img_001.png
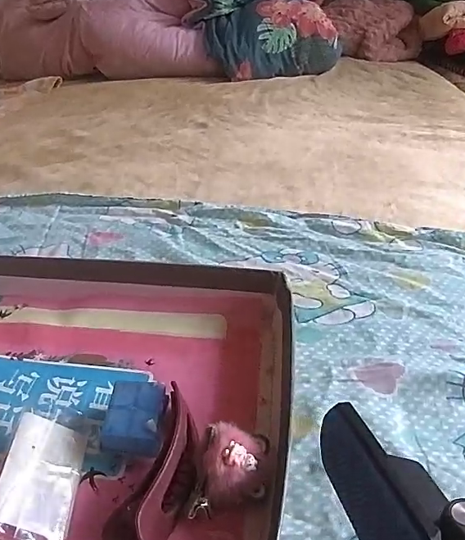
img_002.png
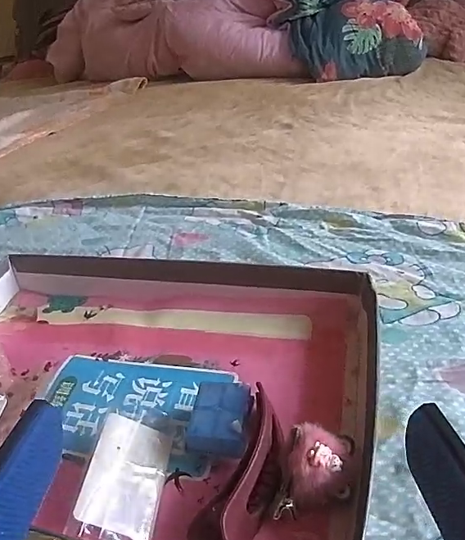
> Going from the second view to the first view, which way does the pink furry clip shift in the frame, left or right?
left
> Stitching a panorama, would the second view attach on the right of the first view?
no
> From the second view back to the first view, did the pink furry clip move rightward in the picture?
no
